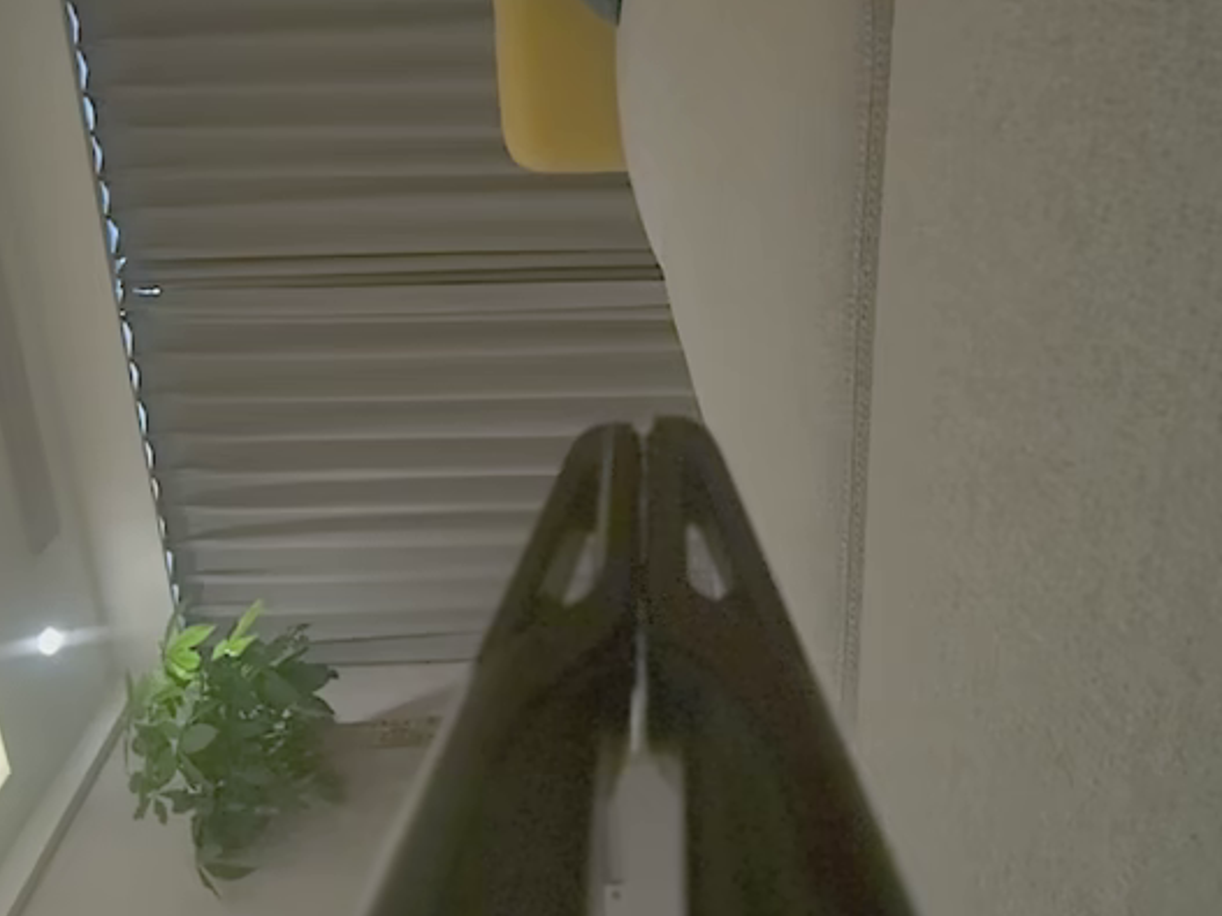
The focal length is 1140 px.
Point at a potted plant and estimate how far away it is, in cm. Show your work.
Location: (223, 710)
Endpoints: (138, 805), (313, 661)
Span in pixels = sqrt((313 - 138)^2 + (805 - 661)^2) = 227 px
Physical span ≈ 68.2 cm
Distance from the camera = focal length * physical span / span in pixels = 1140 * 68.2 / 227 = 342.5 cm
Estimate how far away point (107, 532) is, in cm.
423.9
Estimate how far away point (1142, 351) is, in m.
0.220
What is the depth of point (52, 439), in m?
4.099
